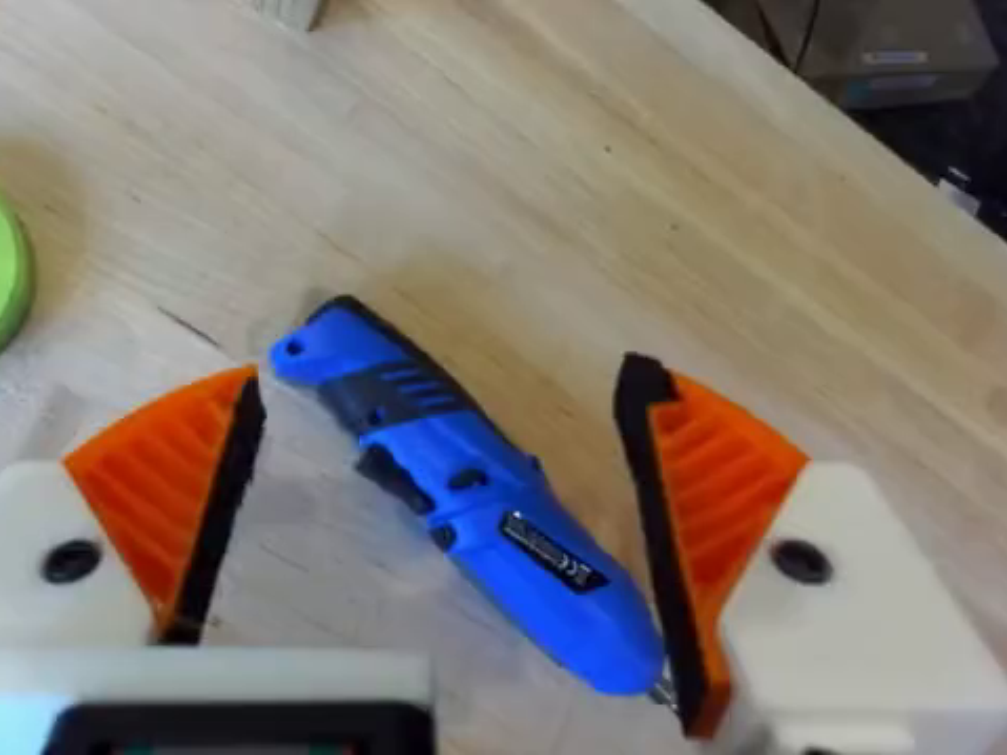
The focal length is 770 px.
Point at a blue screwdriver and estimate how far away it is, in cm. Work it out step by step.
Location: (463, 514)
Edge pixels: (304, 324), (661, 675)
Apparent size = sqrt((661 - 304)^2 + (675 - 324)^2) = 501 px
Real size ≈ 19.8 cm
Distance from the camera = focal length * real size / apparent size = 770 * 19.8 / 501 = 30.4 cm
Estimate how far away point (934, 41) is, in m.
1.427
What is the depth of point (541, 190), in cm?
39.5
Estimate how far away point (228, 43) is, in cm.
36.1
